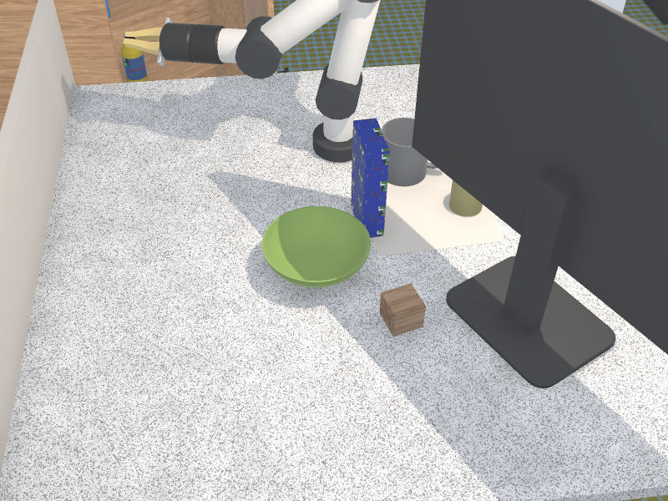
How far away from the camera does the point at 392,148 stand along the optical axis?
1.37 metres

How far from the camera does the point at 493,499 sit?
0.99m

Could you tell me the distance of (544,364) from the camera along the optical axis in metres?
1.13

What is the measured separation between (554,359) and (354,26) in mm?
616

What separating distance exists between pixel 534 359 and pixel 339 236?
1.237ft

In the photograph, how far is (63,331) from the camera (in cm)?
118.0

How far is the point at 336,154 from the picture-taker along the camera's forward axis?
1453mm

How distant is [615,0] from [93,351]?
8.263 ft

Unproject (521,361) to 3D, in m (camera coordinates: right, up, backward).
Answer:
(0.270, -0.161, -1.133)

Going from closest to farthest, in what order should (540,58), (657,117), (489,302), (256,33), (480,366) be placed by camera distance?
(657,117)
(540,58)
(480,366)
(489,302)
(256,33)

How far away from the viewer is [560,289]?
1234 millimetres

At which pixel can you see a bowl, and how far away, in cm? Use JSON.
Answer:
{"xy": [316, 246], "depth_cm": 130.6}

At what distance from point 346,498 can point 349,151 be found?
2.219 feet

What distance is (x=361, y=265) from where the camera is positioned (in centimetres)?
121.7

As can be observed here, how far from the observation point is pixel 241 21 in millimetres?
2355

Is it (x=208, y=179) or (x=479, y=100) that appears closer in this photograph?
(x=479, y=100)

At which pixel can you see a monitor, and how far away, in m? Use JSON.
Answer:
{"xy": [553, 169], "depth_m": 1.016}

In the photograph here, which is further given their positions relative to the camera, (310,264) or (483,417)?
(310,264)

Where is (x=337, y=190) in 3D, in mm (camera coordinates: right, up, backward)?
(7, 107, -1414)
